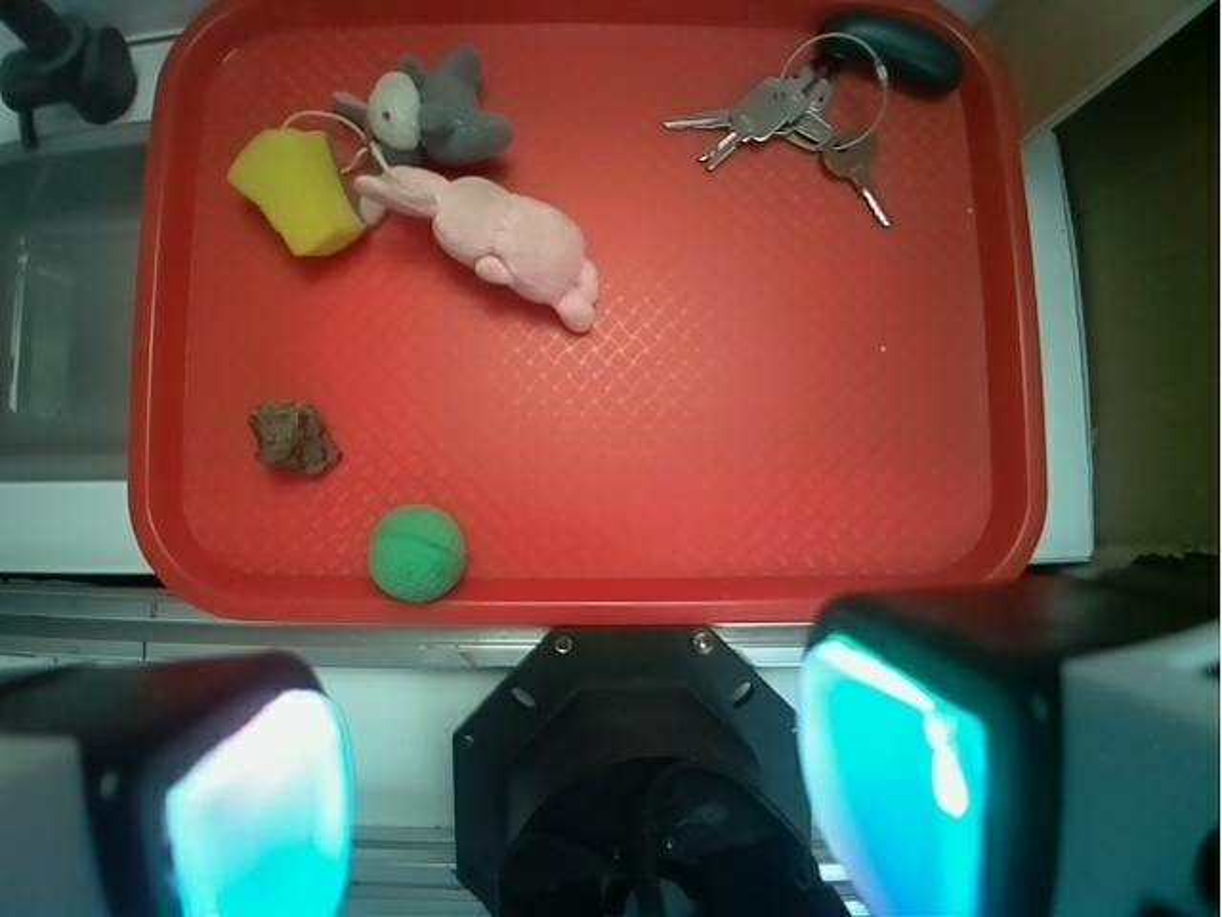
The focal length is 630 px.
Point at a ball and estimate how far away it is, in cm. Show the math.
Pixel: (419, 553)
Edge pixels: (417, 505), (417, 602)
Span in pixels = 602 - 505 = 97 px
True span ≈ 3.9 cm
Depth = focal length * true span / span in pixels = 630 * 3.9 / 97 = 25.3 cm
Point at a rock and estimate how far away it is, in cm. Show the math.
Pixel: (291, 438)
Edge pixels: (286, 402), (303, 475)
Span in pixels = sqrt((303 - 286)^2 + (475 - 402)^2) = 75 px
True span ≈ 3.1 cm
Depth = focal length * true span / span in pixels = 630 * 3.1 / 75 = 26.0 cm
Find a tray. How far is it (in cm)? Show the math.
Pixel: (764, 383)
Edge pixels: (138, 312), (1035, 312)
Span in pixels = 1035 - 138 = 897 px
True span ≈ 40.1 cm
Depth = focal length * true span / span in pixels = 630 * 40.1 / 897 = 28.2 cm
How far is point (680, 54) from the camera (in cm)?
28.7
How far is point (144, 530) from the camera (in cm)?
25.6
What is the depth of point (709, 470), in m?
0.277
